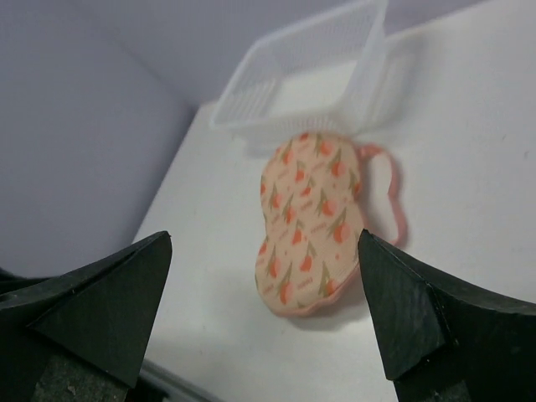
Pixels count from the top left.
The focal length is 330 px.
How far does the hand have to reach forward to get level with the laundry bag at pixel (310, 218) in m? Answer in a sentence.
Ignoring sideways offset, the laundry bag at pixel (310, 218) is ahead of the fingertips along the gripper's pointing direction by 0.194 meters.
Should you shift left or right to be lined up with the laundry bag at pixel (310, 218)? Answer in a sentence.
The side of the gripper that the laundry bag at pixel (310, 218) is on is the right.
